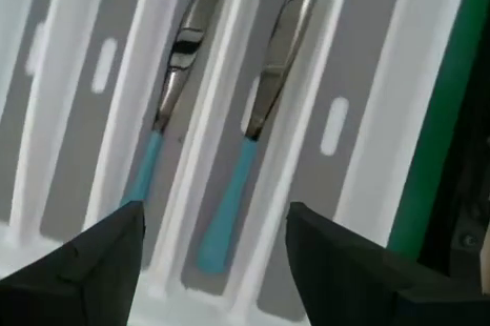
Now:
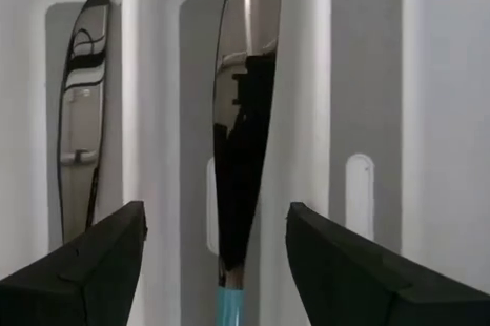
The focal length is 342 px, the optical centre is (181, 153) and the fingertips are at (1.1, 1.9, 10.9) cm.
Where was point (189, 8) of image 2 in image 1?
out of view
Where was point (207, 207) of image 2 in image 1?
[247, 104]
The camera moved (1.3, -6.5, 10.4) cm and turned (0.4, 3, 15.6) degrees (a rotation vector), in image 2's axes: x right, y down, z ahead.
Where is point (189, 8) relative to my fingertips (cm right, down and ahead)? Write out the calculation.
Same point in image 1: out of view, so can't triangulate
Depth ≈ 14.2 cm
Right of the camera = (x − centre x) × depth ÷ focal length = (189 − 181) × 14.2 ÷ 342 = 0.3 cm
Down from the camera = (y − centre y) × depth ÷ focal length = (8 − 153) × 14.2 ÷ 342 = -6.0 cm
Offset = (right, down, depth) − fingertips = (0.3, -6.0, 14.2) − (1.1, 1.9, 10.9) = (-0.8, -7.9, 3.3) cm
Would closing now pinch that exact spot? no
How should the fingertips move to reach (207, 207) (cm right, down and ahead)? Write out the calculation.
Same point in image 1: (247, 104)
Lens distortion: small
Without the rotation = (247, 104) rotated by (-0.4, -3, -15.6) degrees = (214, 93)
Shift in y = 93 − 207 = -114 px
Pixels from centre = 93 − 153 = -60 px
Depth = (focal length × move down − pixels from centre × move ahead) ÷ shift = (342 × (-6.5) − (-60) × 10.4) ÷ (-114) = (-2223 − (-624)) ÷ (-114) = -1599 ÷ (-114) = 14.0 cm
Right of the camera = (x − centre x) × depth ÷ focal length = (207 − 181) × 14.0 ÷ 342 = 1.1 cm
Down from the camera = (y − centre y) × depth ÷ focal length = (207 − 153) × 14.0 ÷ 342 = 2.2 cm
Offset = (right, down, depth) − fingertips = (1.1, 2.2, 14.0) − (1.1, 1.9, 10.9) = (0.0, 0.3, 3.1) cm
Would closing now pinch that exact spot? no
